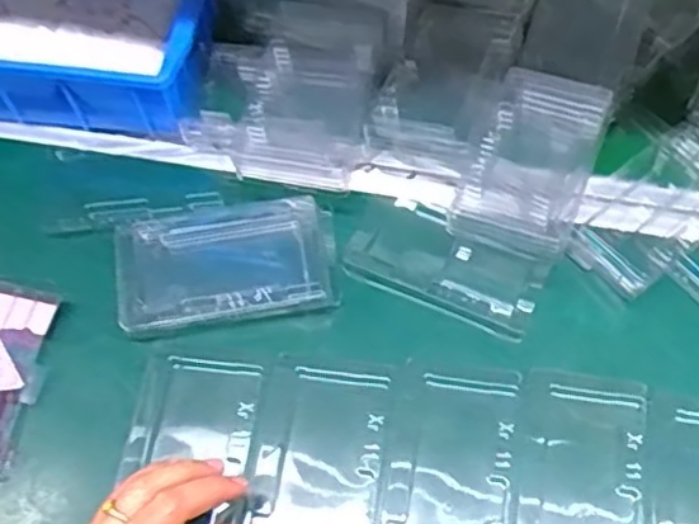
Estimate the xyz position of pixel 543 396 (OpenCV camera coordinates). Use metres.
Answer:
(0.119, 0.082, 0.464)

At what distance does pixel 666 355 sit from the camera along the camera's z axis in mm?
475

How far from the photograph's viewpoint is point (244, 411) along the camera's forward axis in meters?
0.470

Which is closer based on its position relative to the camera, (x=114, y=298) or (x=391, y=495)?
(x=391, y=495)

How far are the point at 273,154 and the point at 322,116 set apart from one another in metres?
0.045

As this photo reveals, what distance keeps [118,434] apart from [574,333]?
29.0 centimetres

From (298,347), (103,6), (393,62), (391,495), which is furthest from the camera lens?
(103,6)

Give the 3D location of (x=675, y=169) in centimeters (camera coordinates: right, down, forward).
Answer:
(22.7, -6.5, 53.2)

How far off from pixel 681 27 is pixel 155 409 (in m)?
0.471

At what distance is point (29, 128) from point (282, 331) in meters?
0.251

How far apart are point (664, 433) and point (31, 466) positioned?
0.377 m

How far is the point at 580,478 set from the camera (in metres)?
0.438

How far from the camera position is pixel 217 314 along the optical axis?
494 mm

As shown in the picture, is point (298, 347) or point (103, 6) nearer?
point (298, 347)

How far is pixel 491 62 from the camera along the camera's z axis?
1.756ft

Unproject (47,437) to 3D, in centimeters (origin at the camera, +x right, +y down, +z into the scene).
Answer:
(-18.1, 10.6, 48.1)

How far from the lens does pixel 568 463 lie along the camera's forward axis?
0.442 m

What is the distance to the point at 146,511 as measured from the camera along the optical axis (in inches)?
15.28

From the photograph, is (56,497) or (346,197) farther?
(346,197)

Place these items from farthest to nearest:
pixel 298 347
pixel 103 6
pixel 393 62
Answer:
pixel 103 6, pixel 393 62, pixel 298 347

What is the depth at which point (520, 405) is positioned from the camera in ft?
1.510

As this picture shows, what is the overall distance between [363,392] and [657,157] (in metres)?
0.265

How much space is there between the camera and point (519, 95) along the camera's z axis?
1.722ft
